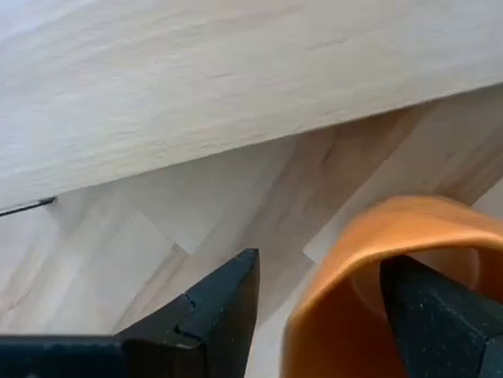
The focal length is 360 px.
Operator: Tell me the distance from the viewpoint to the orange mug at (342, 365).
(A) 4.9 inches
(B) 2.4 inches
(C) 9.9 inches
Robot: (A) 4.9 inches
Operator: gripper cam: up or down to line up with the orange mug at (342, 365)?
(A) down
(B) up
Robot: (A) down
Operator: Q: lateral offset of the orange mug at (342, 365) from the end effector's fingertips.
Robot: Right by 0.3 inches.
